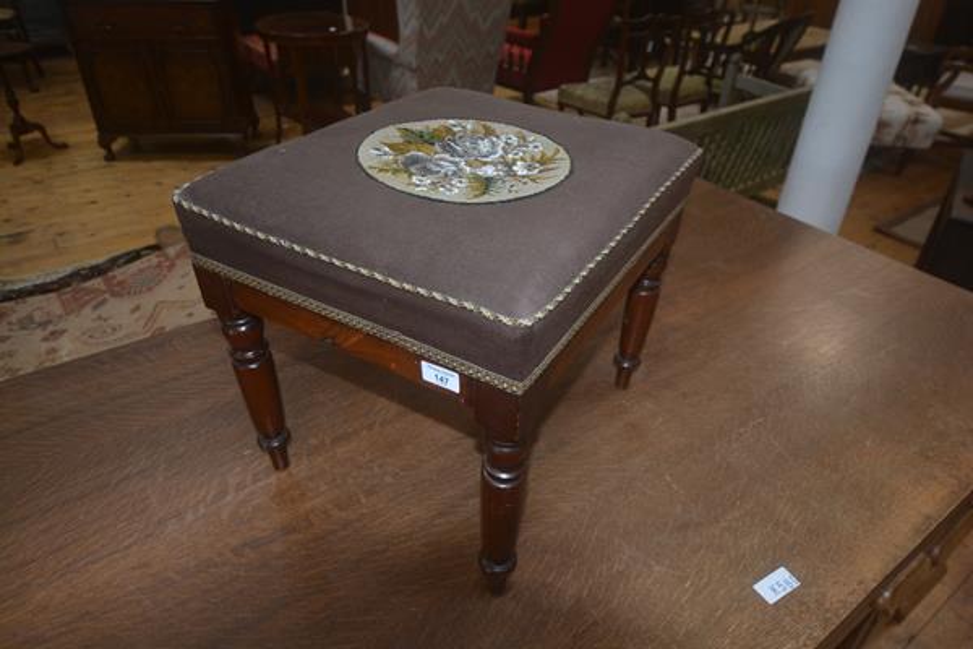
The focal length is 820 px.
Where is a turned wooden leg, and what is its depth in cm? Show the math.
Position in the image: (501, 482)
Edge pixels: (498, 594), (505, 393)
Span in pixels = sqrt((505 - 498)^2 + (594 - 393)^2) = 201 px
Physical span ≈ 20.8 cm
Distance = focal length * physical span / span in pixels = 820 * 20.8 / 201 = 84.9 cm
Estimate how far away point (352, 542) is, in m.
1.024
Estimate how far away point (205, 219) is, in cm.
88.6
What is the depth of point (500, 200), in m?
0.883
